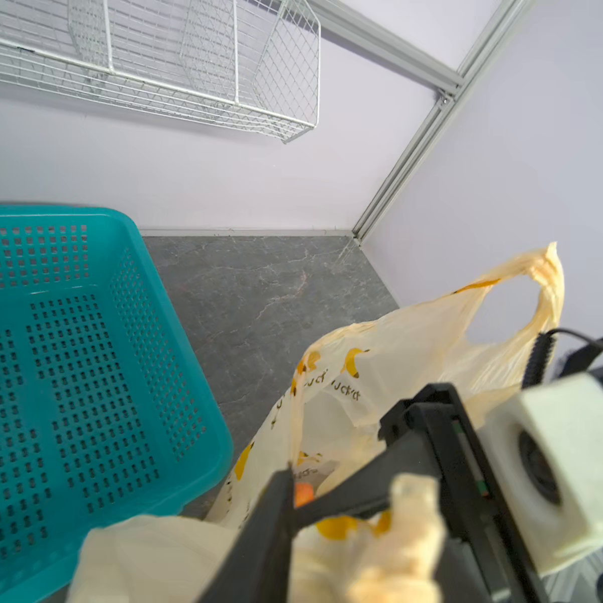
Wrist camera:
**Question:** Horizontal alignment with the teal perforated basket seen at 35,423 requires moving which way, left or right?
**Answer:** left

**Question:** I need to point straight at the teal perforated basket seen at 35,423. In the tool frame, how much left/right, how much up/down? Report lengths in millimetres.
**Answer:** 314 to the left, 185 down

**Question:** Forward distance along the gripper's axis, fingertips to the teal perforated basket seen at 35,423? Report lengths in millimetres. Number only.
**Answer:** 207

